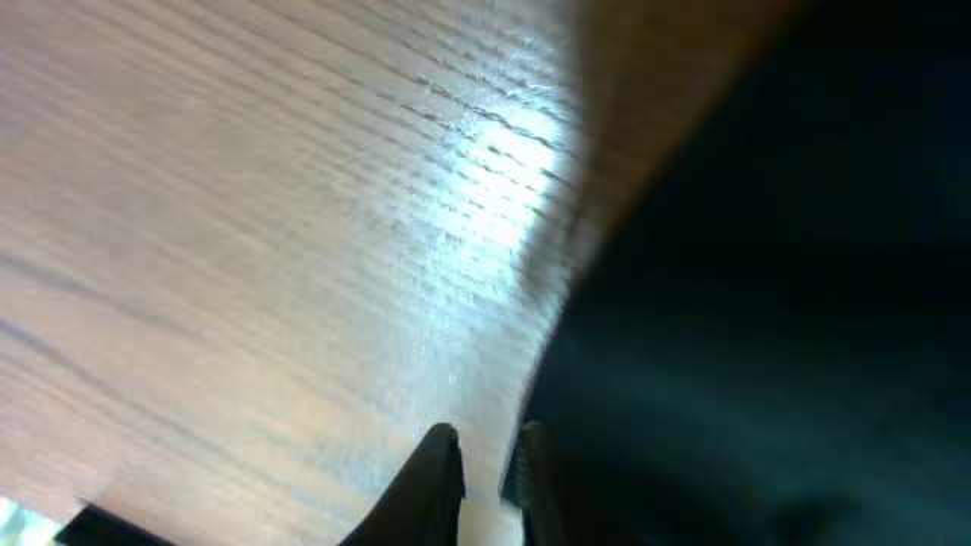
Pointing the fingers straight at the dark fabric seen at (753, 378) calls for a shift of 6.0 cm to the right and 0.3 cm up.
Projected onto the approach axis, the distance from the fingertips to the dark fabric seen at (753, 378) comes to 1.8 cm.
